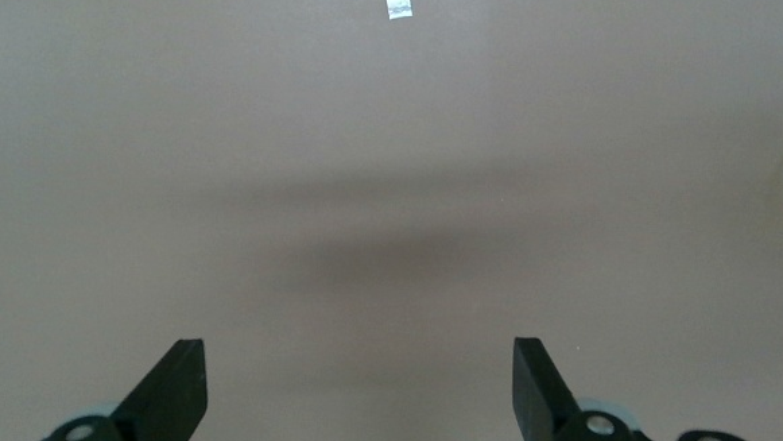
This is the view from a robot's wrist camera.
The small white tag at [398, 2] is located 0.44 metres from the end effector's fingertips.
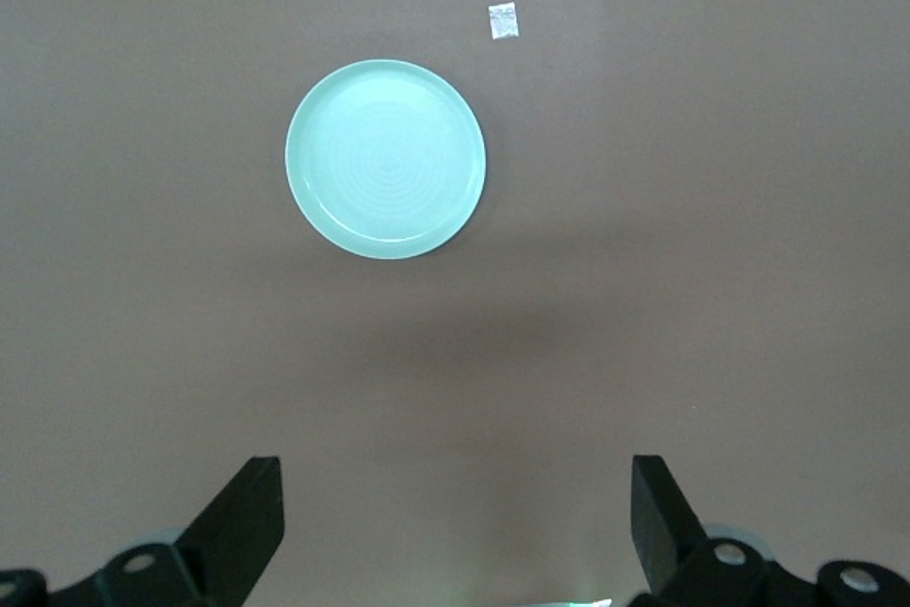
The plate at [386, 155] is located 0.44 metres from the end effector's fingertips.
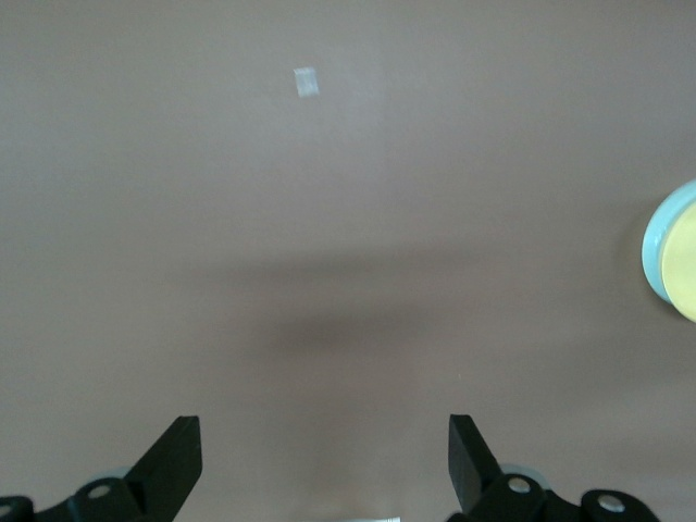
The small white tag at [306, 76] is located 0.45 metres from the end effector's fingertips.
